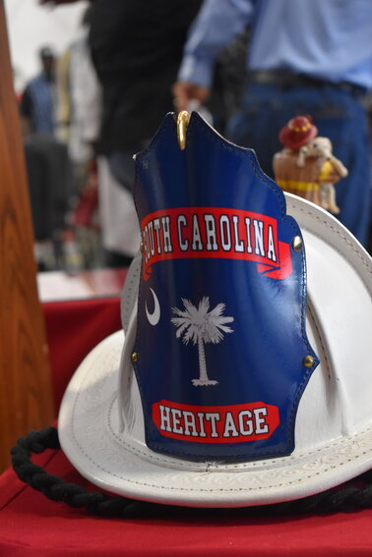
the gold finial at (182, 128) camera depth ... 495 millimetres.
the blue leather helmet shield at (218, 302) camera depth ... 504 millimetres.
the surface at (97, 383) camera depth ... 611 millimetres.
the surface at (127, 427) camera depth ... 553 millimetres.
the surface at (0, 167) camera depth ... 692 millimetres.
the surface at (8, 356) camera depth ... 711 millimetres.
